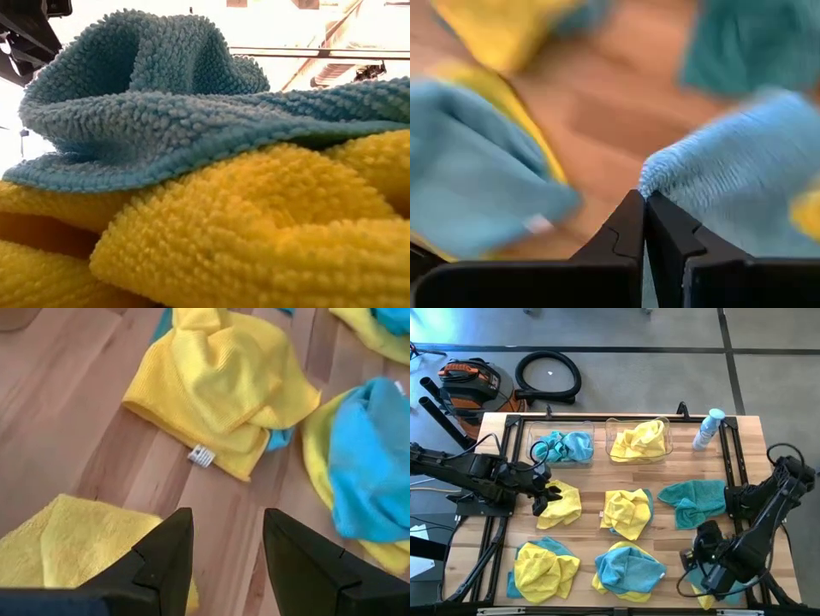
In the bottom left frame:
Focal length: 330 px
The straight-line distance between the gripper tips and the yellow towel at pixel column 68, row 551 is 16.1 cm.
